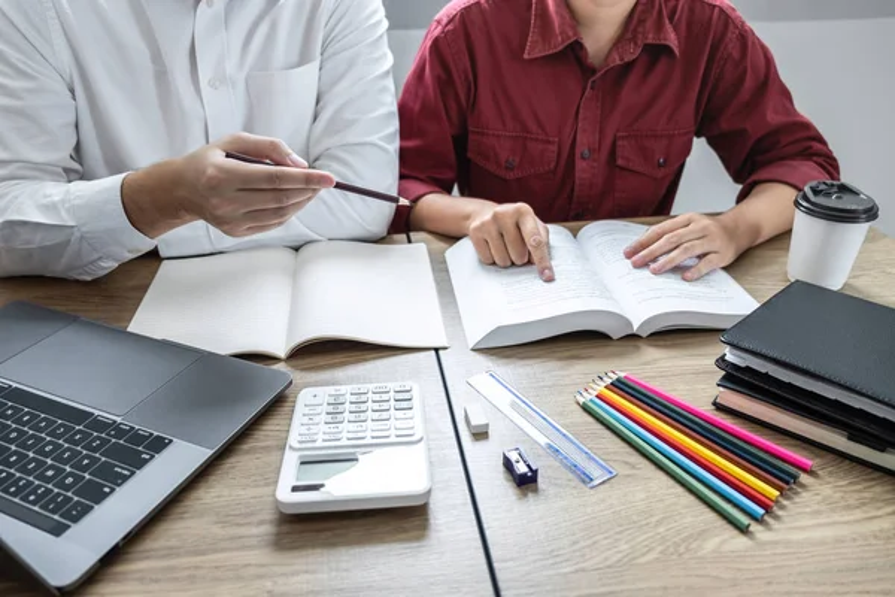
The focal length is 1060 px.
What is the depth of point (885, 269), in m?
1.081
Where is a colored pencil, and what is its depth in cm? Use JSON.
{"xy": [727, 426], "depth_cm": 82.4}
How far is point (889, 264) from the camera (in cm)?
109.0
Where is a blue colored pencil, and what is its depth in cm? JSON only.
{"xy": [682, 461], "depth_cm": 79.3}
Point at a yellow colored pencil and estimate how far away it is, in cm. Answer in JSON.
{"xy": [689, 444], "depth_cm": 80.7}
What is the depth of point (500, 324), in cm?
93.9
